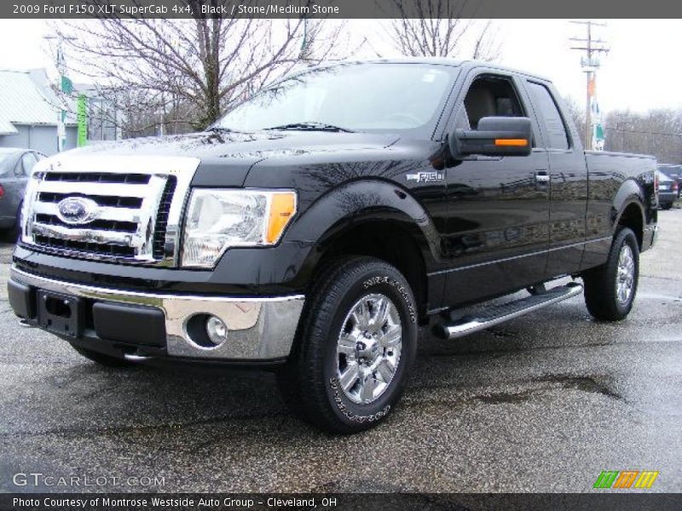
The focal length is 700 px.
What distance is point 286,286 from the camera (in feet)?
9.80

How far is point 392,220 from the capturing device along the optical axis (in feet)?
11.5

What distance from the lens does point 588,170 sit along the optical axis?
5445mm

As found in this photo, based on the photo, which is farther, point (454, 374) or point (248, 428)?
point (454, 374)

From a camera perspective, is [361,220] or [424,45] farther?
[424,45]

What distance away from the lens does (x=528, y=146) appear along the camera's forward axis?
3832 millimetres

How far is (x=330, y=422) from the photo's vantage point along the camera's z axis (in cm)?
323

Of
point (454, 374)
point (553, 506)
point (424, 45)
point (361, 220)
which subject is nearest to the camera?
point (553, 506)

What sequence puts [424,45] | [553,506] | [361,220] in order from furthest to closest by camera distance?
[424,45] > [361,220] > [553,506]

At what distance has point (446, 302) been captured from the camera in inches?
160

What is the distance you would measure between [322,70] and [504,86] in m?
1.27

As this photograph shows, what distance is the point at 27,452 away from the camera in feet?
10.3

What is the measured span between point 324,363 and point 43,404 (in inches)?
65.6

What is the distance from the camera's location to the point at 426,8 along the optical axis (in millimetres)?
15977

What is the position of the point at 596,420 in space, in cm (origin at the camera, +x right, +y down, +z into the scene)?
(135, 88, 373)

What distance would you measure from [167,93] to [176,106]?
108 centimetres

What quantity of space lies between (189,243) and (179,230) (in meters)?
0.07

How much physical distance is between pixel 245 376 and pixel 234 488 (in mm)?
537

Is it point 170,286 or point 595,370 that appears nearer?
point 170,286

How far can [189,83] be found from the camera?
10.2 m

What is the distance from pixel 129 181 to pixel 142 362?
31.9 inches

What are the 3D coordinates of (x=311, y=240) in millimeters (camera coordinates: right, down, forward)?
(-128, -65, 3055)

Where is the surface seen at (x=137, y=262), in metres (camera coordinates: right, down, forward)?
(-0.88, 0.03, 3.04)
